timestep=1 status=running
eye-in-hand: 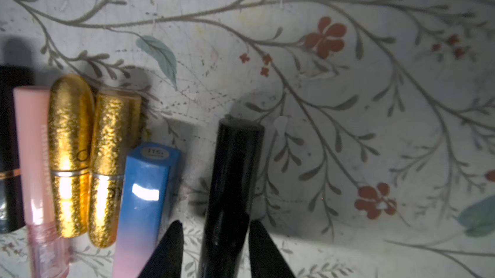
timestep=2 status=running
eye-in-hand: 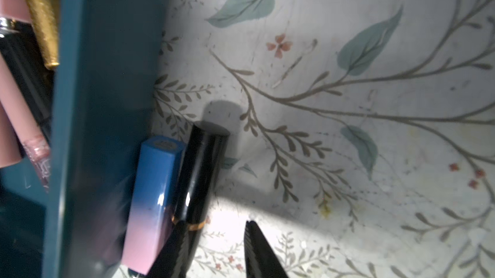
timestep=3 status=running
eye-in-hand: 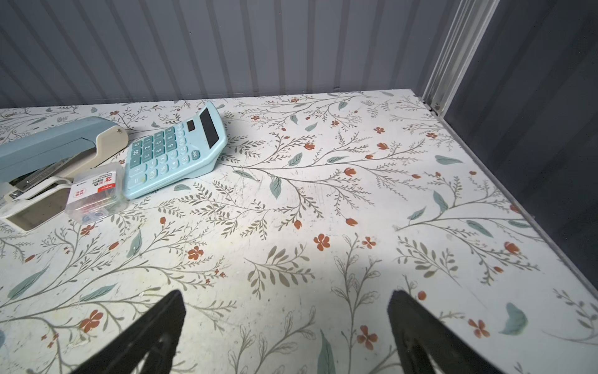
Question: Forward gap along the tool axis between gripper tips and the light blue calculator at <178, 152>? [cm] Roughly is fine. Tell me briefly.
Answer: Approx. 21cm.

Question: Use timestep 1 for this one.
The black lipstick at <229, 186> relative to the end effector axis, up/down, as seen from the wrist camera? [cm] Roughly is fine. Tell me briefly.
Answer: Should be 3cm up.

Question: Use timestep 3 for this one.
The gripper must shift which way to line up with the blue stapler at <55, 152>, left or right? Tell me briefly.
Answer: Left, I think.

